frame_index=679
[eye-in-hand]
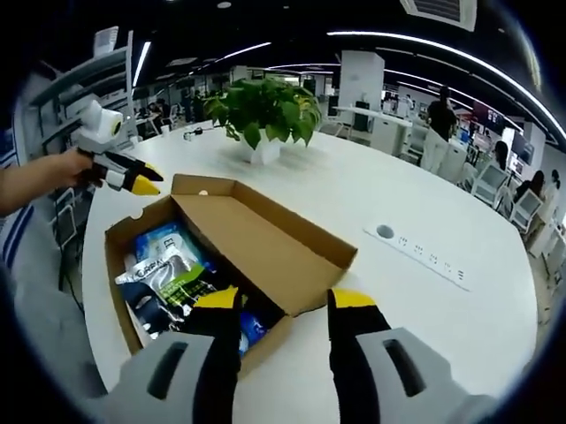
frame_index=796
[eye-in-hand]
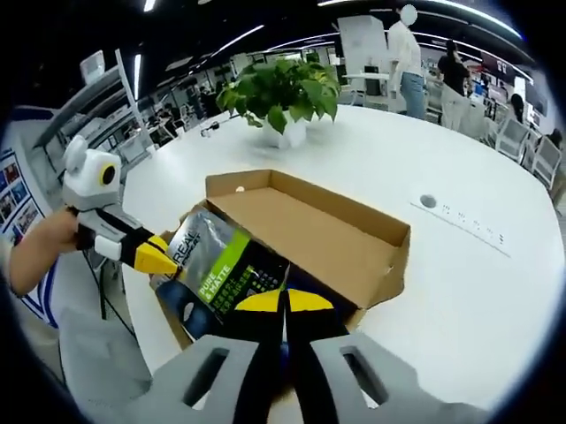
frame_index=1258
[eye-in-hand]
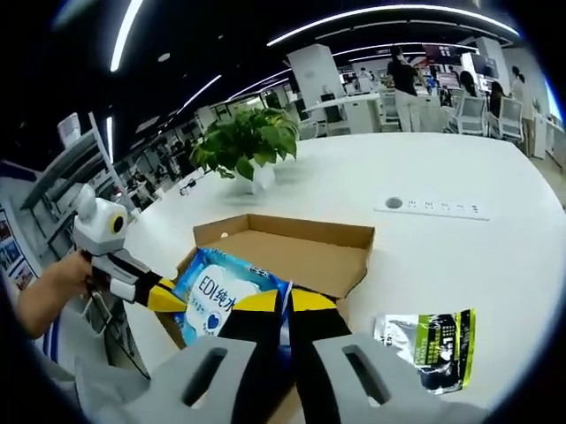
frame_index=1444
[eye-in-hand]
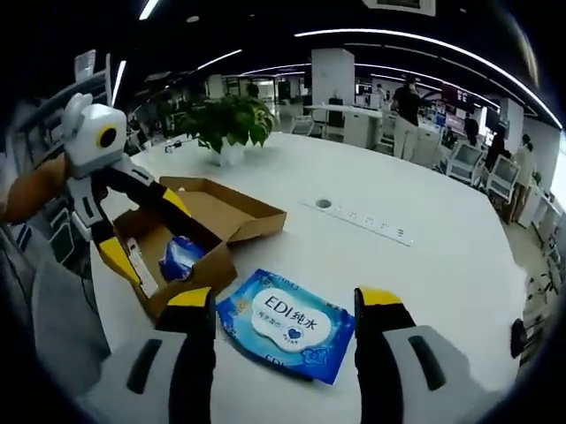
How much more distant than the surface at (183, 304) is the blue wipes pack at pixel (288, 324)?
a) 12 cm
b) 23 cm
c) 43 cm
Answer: a
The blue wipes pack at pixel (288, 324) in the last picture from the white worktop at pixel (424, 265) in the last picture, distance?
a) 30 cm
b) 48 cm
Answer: a
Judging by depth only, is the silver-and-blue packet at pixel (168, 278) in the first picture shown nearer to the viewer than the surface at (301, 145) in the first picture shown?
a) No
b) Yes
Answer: b
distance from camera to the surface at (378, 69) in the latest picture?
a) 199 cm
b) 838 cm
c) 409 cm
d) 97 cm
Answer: c
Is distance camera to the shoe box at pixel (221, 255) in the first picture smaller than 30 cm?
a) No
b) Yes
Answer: b
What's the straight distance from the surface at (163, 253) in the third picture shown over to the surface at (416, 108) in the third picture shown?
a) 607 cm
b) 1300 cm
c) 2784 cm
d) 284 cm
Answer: d
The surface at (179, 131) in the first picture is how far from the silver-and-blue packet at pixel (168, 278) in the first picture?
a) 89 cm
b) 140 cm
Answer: b
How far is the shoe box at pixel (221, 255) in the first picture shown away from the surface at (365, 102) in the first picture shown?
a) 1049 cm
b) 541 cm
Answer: b
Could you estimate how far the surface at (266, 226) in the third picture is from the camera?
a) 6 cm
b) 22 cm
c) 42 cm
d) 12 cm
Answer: c
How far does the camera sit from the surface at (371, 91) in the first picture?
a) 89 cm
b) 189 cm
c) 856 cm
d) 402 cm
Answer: d
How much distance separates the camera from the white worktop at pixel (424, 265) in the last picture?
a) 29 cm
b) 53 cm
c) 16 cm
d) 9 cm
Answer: a
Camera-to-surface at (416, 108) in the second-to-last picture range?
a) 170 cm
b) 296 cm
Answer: a
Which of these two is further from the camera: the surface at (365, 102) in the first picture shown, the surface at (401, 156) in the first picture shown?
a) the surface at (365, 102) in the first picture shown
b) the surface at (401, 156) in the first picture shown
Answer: a
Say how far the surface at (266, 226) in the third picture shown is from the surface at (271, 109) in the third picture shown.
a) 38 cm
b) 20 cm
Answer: a
